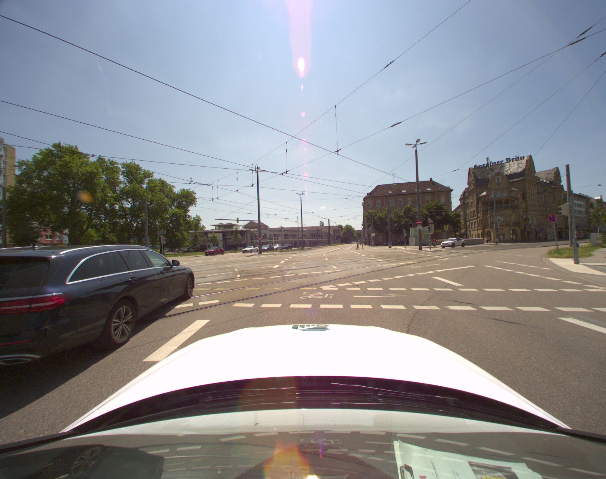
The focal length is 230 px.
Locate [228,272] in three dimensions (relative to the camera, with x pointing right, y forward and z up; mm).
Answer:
(-4211, 12058, -1805)

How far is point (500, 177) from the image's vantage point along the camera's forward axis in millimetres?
67009

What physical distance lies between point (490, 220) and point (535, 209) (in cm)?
1904

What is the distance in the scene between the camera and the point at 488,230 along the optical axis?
68.1 meters

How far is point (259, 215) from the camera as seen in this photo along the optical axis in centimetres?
3707

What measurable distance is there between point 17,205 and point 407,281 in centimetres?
5620

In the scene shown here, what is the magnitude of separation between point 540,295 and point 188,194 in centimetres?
6725

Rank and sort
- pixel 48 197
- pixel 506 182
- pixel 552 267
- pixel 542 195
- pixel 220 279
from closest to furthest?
pixel 220 279, pixel 552 267, pixel 48 197, pixel 506 182, pixel 542 195

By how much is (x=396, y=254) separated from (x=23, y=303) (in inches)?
976

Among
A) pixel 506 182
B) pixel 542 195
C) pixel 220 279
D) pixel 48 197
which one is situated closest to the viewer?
pixel 220 279

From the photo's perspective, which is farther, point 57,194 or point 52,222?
point 52,222

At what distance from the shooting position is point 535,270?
10.2 meters

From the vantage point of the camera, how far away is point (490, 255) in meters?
17.7

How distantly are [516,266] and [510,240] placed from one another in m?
66.3

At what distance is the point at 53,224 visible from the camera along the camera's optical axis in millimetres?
46144

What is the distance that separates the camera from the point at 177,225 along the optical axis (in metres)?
55.7

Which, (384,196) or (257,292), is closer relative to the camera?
(257,292)

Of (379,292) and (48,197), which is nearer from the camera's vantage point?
(379,292)

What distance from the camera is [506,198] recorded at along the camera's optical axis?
61.3m

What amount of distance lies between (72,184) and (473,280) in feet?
172

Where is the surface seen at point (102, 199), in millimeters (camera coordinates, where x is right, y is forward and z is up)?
(-36430, 40437, 6792)

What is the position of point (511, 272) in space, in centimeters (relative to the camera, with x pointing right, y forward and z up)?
(867, 962, -145)

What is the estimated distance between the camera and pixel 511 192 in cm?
6522
